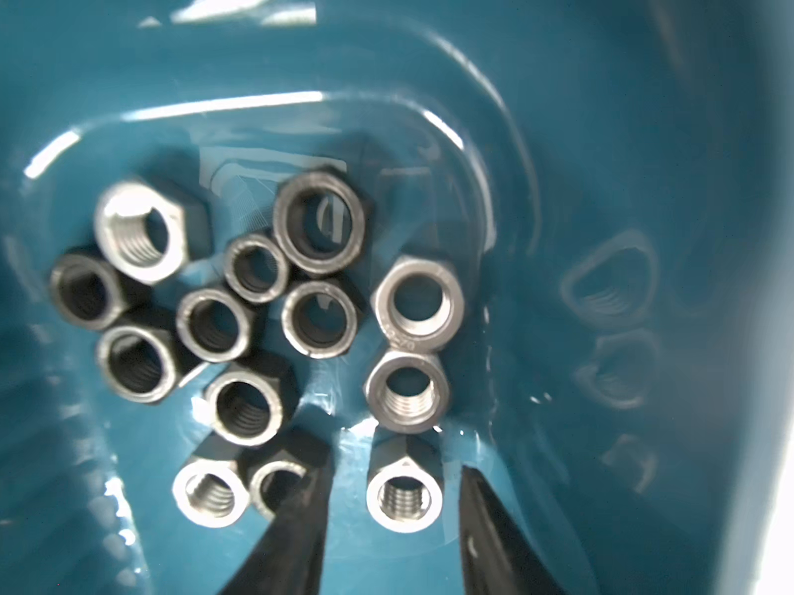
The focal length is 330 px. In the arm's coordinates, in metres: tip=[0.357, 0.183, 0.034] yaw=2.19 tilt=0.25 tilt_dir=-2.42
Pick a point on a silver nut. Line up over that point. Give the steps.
Silver nut: at (403, 495)
Going straight down, the gripper lands at: (400, 478)
Gap right in the image ≈ 0.001 m
Gap up in the image ≈ -0.011 m
Image right, in the arm's axes = (cos(yaw), sin(yaw)) = (cos(2.19), sin(2.19)) = (-0.580, 0.814)
Image up, in the arm's axes = (-sin(yaw), cos(yaw)) = (-0.814, -0.580)
Move = gap right × image right + gap up × image up = 0.001 × (-0.580, 0.814) + (-0.011) × (-0.814, -0.580) = (0.008, 0.007) m
New position = tip + move = (0.357, 0.183) + (0.008, 0.007) = (0.365, 0.190) m
Distance to move = √(0.008² + 0.007²) = 0.011 m
Lined up before moving (within 0.02 m)? 0.011 < 0.02, so yes
